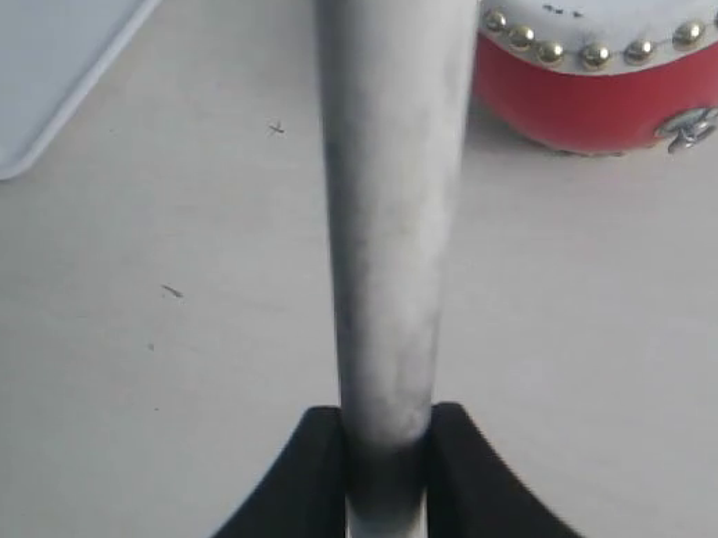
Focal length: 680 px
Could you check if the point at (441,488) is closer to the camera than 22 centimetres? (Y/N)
Y
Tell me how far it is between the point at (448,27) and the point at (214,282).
about 32.2 centimetres
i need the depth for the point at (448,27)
about 6.3 centimetres
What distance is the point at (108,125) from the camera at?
about 41.0 centimetres
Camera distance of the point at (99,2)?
about 42.5 centimetres
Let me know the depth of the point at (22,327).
about 40.7 centimetres
